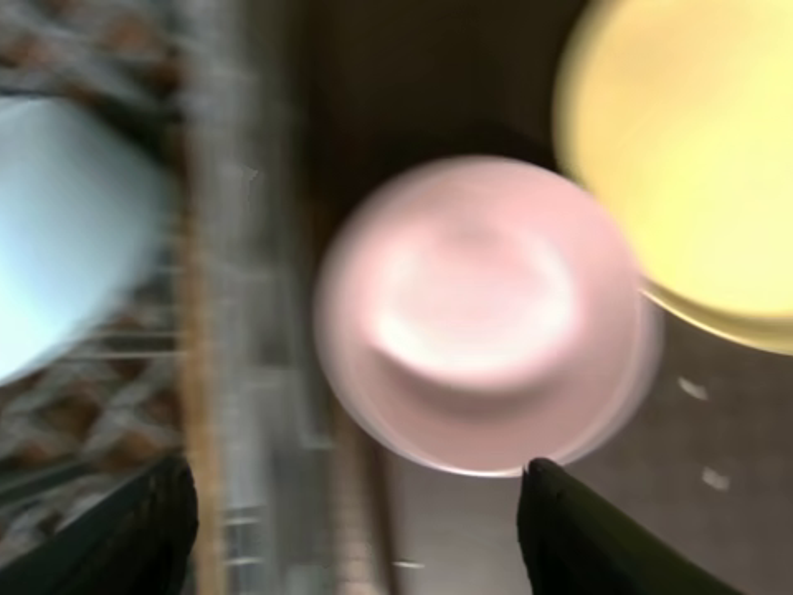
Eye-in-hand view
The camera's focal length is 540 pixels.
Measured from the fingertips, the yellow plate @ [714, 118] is 24.5 centimeters away.
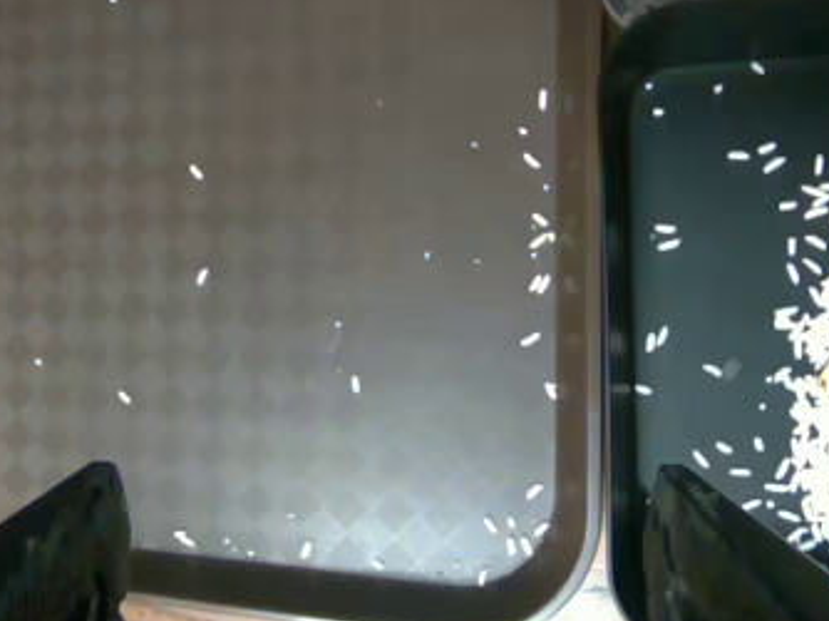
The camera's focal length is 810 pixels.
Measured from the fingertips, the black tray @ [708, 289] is 19.7 centimeters away.
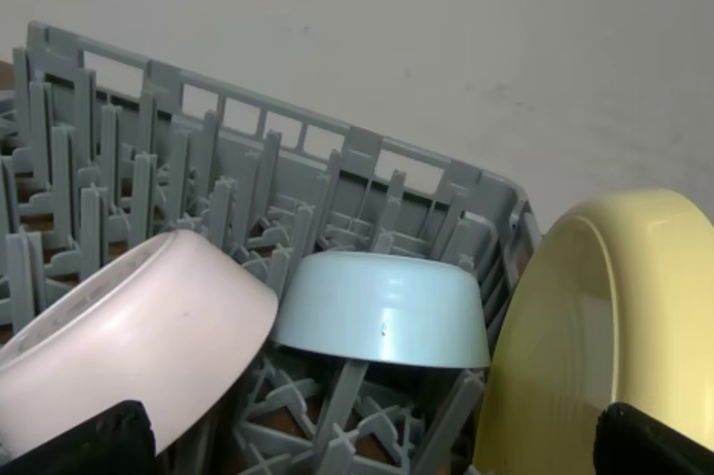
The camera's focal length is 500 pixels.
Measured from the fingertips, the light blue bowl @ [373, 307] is 12.8 centimeters away.
